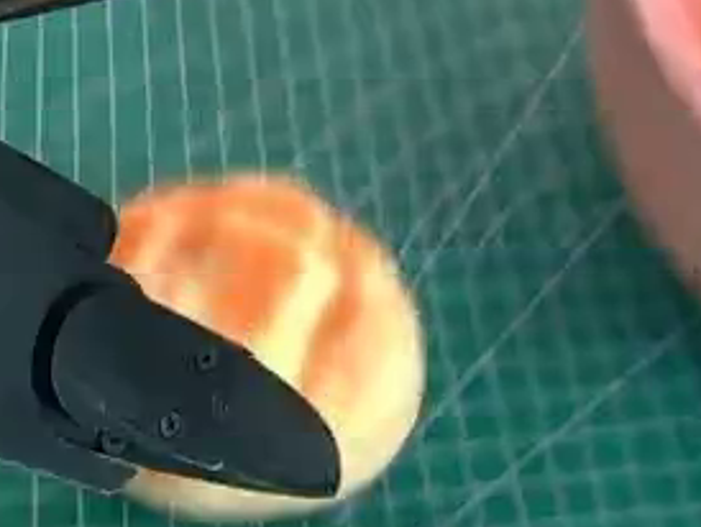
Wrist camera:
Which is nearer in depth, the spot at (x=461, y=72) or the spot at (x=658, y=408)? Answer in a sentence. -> That's the spot at (x=658, y=408).
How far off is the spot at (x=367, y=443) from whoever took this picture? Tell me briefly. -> Looks like 20.7 centimeters.
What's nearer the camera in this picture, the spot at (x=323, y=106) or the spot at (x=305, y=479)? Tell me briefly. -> The spot at (x=305, y=479), by the look of it.
